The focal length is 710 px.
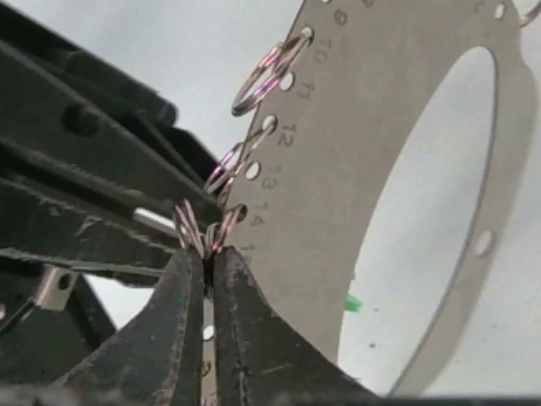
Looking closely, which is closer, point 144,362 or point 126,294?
point 144,362

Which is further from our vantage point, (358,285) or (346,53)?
(358,285)

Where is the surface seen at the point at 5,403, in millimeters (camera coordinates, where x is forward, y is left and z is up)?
(34, 13, -10)

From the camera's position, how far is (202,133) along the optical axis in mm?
512

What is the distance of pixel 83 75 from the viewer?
198 mm

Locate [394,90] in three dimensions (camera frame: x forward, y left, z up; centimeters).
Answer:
(17.2, -2.9, 2.7)

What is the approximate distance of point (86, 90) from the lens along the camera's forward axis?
0.19m

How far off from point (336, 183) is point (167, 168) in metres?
0.04

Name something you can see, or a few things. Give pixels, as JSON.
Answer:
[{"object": "keyring", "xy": [434, 30]}]

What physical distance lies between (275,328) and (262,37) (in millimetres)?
440

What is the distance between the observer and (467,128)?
438 mm

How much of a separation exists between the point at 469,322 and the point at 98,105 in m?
0.28

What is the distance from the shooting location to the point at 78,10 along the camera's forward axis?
60.1 cm

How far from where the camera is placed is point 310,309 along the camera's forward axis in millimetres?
181

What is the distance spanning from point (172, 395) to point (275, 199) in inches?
3.33

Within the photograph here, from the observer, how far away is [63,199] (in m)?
0.17

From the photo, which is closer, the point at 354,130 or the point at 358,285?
the point at 354,130

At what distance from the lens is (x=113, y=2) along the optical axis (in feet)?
1.92
